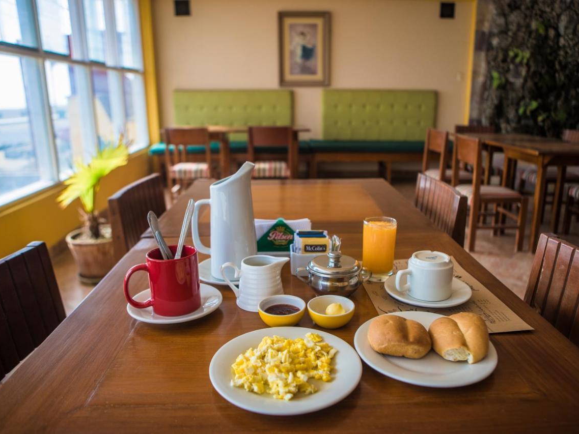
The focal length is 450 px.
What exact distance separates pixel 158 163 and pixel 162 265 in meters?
4.95

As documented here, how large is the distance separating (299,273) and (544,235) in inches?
23.3

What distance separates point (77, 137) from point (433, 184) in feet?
10.6

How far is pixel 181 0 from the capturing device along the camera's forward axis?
18.0 feet

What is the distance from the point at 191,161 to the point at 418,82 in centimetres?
309

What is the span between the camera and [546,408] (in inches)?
23.3

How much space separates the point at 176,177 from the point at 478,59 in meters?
4.06

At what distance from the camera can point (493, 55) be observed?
548 cm

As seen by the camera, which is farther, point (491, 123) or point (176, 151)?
point (491, 123)

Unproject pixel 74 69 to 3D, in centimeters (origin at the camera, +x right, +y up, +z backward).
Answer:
(-181, 124, -382)

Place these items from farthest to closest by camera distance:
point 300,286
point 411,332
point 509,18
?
point 509,18 > point 300,286 > point 411,332

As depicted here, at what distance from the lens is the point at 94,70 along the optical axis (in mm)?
4267

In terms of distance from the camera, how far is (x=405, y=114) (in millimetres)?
5833

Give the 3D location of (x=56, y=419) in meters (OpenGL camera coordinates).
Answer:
(-0.31, -0.27, -0.60)

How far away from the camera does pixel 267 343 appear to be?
0.71m

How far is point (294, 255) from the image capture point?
41.4 inches

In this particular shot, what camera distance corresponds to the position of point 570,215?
134 inches

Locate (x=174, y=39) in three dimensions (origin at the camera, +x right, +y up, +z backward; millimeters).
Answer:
(-1435, 2219, -5623)

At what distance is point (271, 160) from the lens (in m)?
5.45

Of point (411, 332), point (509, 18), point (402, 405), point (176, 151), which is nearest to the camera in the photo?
point (402, 405)

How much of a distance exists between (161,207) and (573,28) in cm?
485

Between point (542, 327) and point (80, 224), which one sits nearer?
point (542, 327)
